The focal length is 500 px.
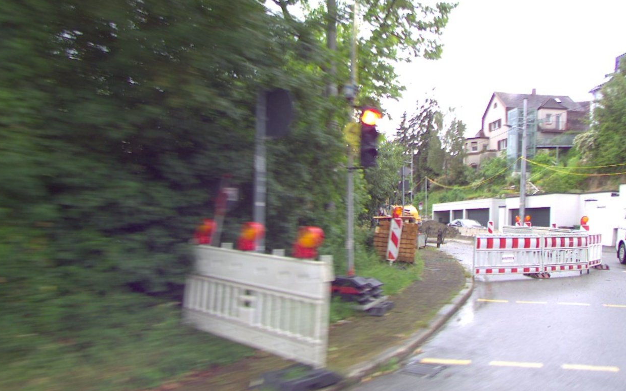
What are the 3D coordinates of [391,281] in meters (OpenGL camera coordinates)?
(1.50, -1.59, -9.55)

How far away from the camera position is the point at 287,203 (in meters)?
8.10

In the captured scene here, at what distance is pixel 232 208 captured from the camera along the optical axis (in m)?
7.23

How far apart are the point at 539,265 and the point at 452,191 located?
171ft

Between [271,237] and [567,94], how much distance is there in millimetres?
70818

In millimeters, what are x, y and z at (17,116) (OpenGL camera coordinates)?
(-2691, 689, -4560)

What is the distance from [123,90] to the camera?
202 inches

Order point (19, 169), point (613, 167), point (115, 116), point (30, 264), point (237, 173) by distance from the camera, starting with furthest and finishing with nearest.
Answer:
point (613, 167) > point (237, 173) > point (115, 116) > point (30, 264) > point (19, 169)

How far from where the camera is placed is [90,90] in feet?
18.3

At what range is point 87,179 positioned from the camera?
4.80 metres

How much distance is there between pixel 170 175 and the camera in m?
5.49

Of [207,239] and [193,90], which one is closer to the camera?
[193,90]

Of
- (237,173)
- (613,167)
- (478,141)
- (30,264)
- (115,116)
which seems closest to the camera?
(30,264)

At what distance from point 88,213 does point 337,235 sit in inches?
235

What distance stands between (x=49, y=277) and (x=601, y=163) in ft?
149

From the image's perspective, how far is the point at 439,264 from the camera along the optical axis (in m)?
13.8

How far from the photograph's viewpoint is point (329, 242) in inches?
363

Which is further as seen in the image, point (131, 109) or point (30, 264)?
point (131, 109)

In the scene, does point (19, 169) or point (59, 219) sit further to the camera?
point (59, 219)

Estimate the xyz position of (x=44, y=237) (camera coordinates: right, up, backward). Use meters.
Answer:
(-2.53, -0.38, -4.67)

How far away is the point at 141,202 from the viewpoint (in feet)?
17.5

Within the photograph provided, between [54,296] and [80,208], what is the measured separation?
82cm

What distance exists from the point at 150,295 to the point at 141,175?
152cm
